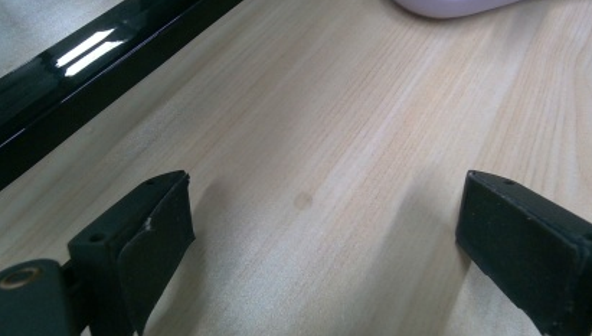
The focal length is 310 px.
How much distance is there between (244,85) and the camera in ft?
0.42

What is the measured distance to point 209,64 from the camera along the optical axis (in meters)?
0.13

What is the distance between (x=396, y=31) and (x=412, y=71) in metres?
0.03

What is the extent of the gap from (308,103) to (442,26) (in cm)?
8.0

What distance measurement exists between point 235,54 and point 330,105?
49mm

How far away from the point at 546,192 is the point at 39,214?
0.17 m

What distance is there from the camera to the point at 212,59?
0.442 feet

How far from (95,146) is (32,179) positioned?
23 millimetres

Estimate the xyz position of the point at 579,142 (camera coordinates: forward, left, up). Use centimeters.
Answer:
(11.9, -10.8, 1.0)

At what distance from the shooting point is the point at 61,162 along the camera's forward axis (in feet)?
0.36

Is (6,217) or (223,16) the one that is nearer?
(6,217)

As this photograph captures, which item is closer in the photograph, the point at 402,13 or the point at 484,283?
the point at 484,283

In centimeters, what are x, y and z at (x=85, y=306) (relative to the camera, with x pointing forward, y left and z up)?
(5.7, 3.9, -2.6)

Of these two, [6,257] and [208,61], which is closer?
[6,257]

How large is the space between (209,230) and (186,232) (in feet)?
0.03

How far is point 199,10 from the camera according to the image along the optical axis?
0.448 feet

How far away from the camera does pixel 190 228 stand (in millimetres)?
98

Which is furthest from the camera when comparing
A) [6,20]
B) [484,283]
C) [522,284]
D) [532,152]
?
[6,20]

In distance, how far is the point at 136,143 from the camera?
0.377ft

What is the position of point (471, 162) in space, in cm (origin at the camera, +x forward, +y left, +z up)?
(11.4, -6.4, 0.2)

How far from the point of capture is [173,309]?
90 mm

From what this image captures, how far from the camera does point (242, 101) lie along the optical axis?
125 mm

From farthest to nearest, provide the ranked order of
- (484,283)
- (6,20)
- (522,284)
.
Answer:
(6,20)
(484,283)
(522,284)
